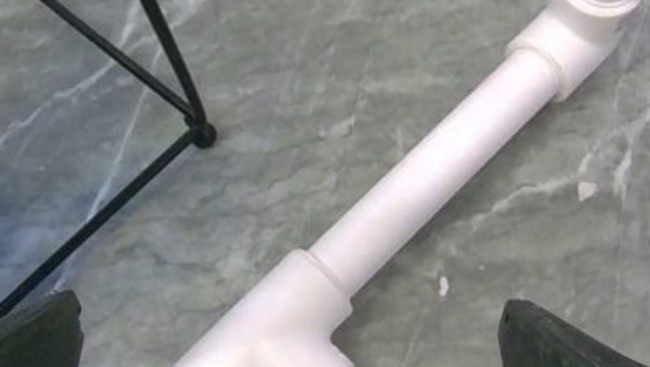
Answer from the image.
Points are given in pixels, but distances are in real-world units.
- Give an estimate of the distance between pixel [303, 203] and pixel [462, 344]. Answer in a sentence.
- The distance is about 9.0 cm.
- Can you tell how far pixel [429, 289] is from the camera? Answer in a sentence.
- It's about 29.6 cm away.
- Estimate depth: pixel [462, 344]. Tell me briefly.
- Around 28.7 cm.
- Looking at this photo, what's the depth of pixel [406, 318]? Answer in a sentence.
- It's 29.2 cm away.
- From where this photo was taken, how far away is pixel [624, 125]? Answer in a sentence.
- It's about 32.0 cm away.
- What depth does the camera see pixel [215, 171] at? Answer in a sentence.
- It's about 32.2 cm away.
- Does the gap between the lens and pixel [587, 322] exceed 20 cm? (yes/no)
- yes
